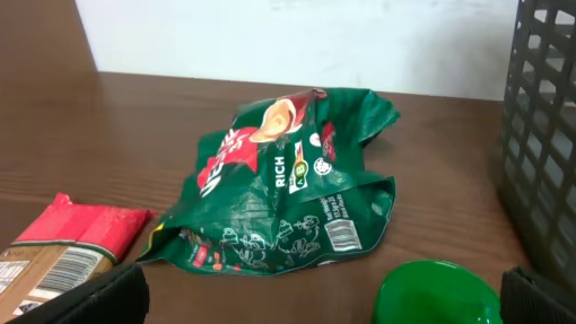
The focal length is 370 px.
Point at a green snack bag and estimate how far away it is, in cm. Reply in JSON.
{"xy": [281, 210], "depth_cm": 27.2}
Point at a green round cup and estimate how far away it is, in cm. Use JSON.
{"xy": [437, 320], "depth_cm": 18.0}
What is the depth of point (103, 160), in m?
0.441
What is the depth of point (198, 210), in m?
0.278
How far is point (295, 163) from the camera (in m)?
0.283
